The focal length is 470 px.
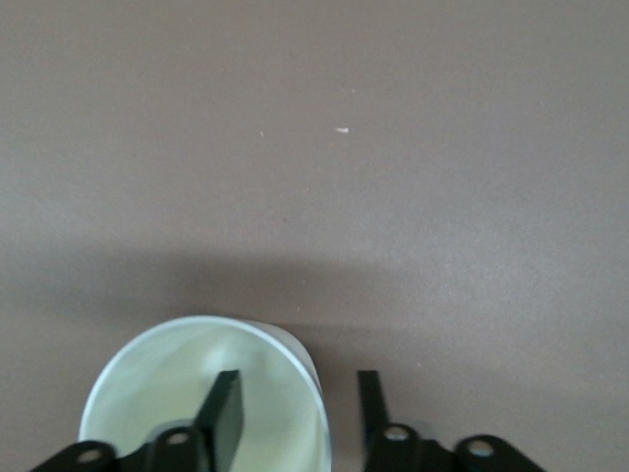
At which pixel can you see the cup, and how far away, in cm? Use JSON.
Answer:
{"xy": [156, 397], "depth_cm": 17.9}

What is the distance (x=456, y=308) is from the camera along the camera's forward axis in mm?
214

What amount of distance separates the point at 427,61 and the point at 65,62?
184 mm

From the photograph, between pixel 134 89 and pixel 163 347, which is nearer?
pixel 163 347

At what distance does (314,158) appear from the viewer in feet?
0.74

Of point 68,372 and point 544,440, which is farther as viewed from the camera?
point 68,372

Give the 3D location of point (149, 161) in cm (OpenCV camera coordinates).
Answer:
(-8.1, -3.7, 23.3)

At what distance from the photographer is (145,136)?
0.23 metres

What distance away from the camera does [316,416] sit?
164 mm

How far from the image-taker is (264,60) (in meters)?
0.23

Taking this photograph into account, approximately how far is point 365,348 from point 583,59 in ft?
0.56

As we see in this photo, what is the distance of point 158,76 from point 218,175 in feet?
0.20

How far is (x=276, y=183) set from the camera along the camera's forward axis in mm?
226

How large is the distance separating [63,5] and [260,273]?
0.572 feet

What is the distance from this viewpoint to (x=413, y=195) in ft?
0.72

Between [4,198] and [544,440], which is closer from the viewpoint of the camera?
[544,440]

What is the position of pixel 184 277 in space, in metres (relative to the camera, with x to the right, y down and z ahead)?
(-0.062, 0.020, 0.227)

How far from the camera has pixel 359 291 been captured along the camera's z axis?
219 mm
